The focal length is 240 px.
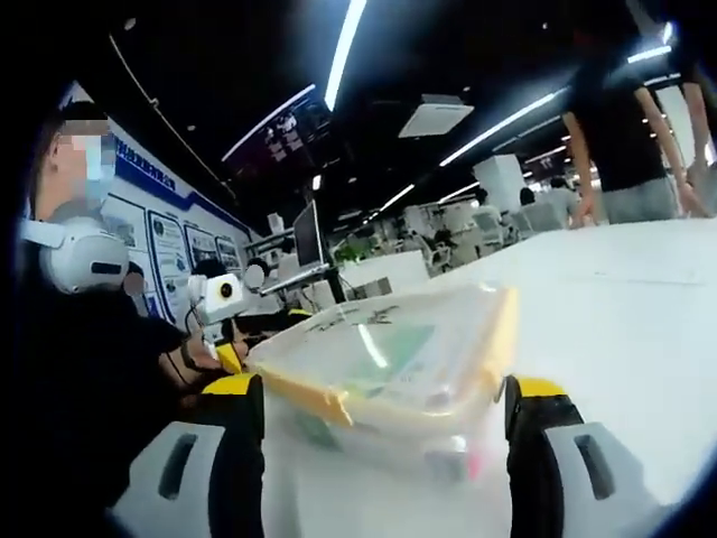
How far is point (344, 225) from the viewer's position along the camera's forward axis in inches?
222.38

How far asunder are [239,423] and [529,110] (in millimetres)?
4747

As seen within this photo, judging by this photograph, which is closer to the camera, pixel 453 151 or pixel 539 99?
pixel 539 99

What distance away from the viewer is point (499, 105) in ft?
9.165

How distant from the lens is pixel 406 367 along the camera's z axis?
0.405 ft

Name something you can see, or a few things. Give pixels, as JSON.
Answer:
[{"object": "headset", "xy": [78, 257]}]

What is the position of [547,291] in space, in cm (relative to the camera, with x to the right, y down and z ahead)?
(27.9, 3.3, 33.3)

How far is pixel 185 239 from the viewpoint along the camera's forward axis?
5.969 feet

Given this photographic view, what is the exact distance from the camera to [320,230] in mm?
815

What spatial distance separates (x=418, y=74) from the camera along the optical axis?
2.080 m

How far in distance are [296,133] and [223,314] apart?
770mm

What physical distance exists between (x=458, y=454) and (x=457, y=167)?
5576 mm

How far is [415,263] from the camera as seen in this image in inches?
85.96

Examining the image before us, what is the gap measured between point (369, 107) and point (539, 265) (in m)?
3.091

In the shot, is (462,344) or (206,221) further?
(206,221)

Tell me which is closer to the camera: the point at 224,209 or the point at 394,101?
the point at 394,101

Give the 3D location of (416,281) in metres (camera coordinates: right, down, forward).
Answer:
(0.304, 0.086, 2.156)

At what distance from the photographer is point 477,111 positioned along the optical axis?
297.5cm
